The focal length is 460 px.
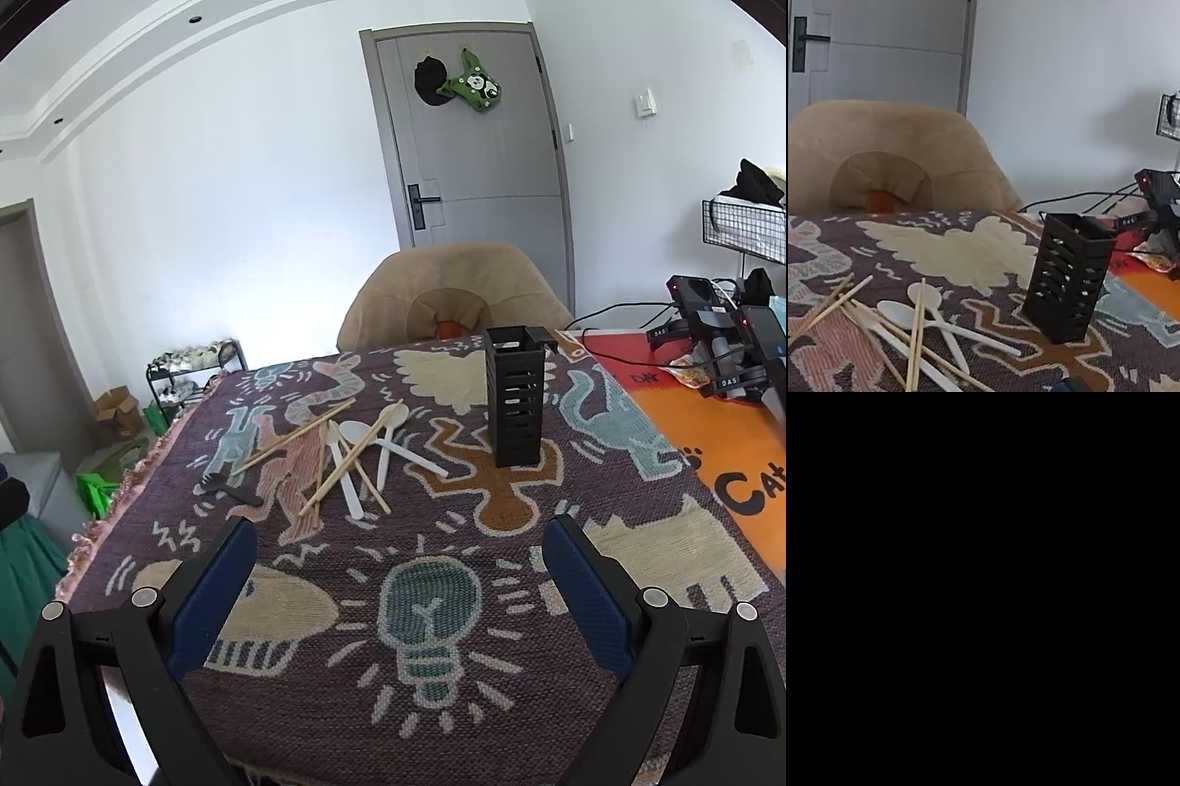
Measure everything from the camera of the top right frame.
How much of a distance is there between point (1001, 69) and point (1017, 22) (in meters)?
0.22

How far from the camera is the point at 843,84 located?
5.955 ft

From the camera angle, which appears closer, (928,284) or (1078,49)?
(928,284)

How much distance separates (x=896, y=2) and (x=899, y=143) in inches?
44.77

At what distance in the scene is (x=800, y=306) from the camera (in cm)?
44.7

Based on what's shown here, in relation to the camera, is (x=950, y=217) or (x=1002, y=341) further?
(x=950, y=217)

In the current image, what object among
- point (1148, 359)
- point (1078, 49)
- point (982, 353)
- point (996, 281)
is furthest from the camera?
point (1078, 49)

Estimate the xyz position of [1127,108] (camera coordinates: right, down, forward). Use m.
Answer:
(0.429, -0.256, 1.274)

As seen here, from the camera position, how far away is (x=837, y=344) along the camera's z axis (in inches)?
15.72

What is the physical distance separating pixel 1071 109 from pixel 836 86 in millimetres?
967

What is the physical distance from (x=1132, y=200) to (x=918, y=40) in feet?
4.26

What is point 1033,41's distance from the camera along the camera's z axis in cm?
164.2

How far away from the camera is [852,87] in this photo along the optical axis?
1.84 m

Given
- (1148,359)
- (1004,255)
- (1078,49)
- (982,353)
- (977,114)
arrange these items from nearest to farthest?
(982,353), (1148,359), (1004,255), (1078,49), (977,114)

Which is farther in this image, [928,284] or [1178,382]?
[928,284]

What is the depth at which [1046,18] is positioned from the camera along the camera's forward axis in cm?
156.4

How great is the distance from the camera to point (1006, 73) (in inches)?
71.59

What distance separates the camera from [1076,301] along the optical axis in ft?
1.53

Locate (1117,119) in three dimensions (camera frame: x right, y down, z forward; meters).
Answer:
(0.405, -0.228, 1.311)

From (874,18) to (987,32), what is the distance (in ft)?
1.60

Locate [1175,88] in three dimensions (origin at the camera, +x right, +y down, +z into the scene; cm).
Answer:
(52.2, -28.4, 111.5)

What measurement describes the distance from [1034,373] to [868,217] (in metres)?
0.41

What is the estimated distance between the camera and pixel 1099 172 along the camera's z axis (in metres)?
1.39
